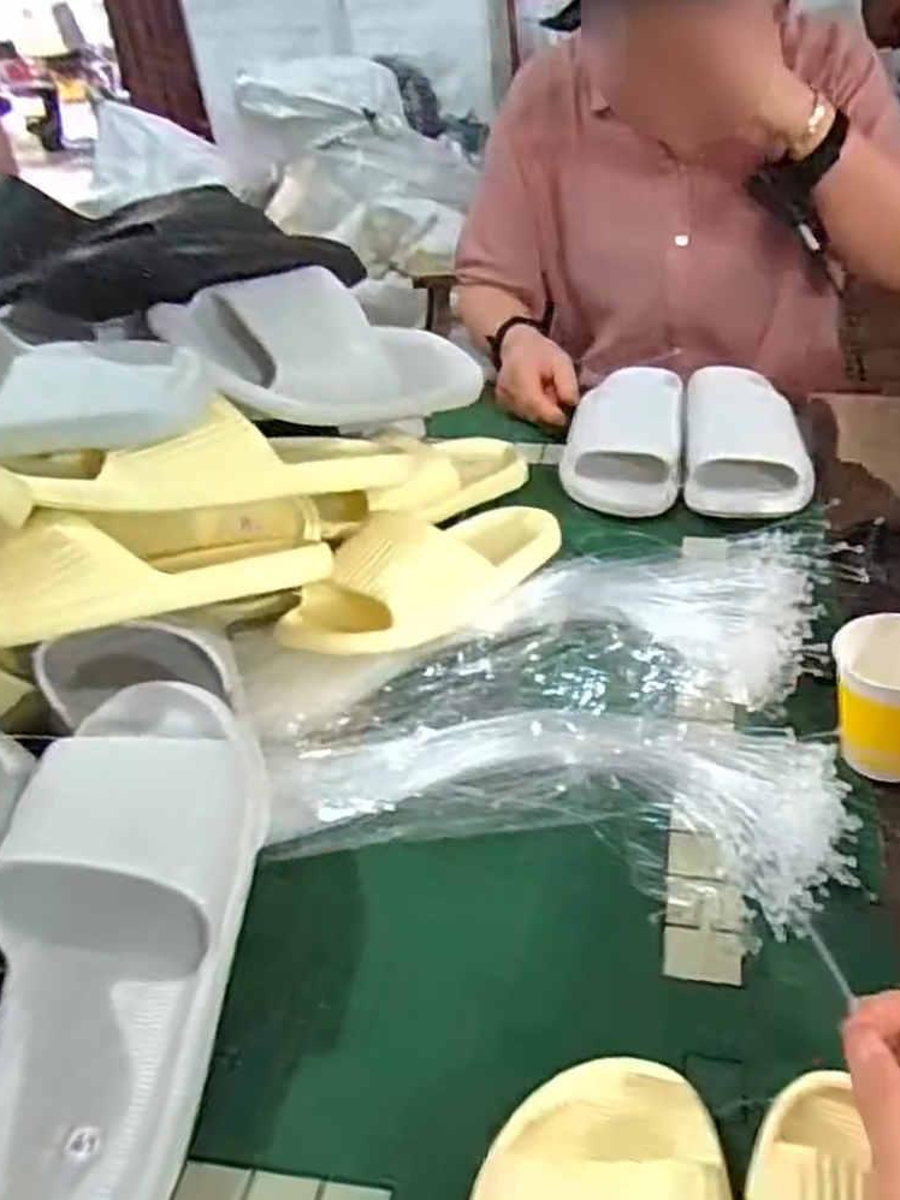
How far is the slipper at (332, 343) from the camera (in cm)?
66.5
